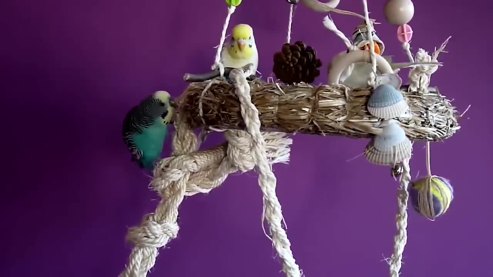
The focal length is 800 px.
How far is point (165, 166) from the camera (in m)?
0.796
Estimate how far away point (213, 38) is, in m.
1.068
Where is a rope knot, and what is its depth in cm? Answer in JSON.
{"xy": [152, 232], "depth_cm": 77.5}
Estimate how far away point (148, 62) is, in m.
1.049
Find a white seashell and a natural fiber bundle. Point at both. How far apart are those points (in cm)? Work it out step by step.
White seashell: at (389, 146), depth ≈ 72.9 cm
Natural fiber bundle: at (316, 110), depth ≈ 72.4 cm
Gap across the image ≈ 7.5 cm
Depth gap = 72.9 - 72.4 = 0.5 cm
Distance = √(gap across the image² + depth gap²) = √(7.5² + 0.5²) = 7.5 cm
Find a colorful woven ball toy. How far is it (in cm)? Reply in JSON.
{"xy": [431, 196], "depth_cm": 80.1}
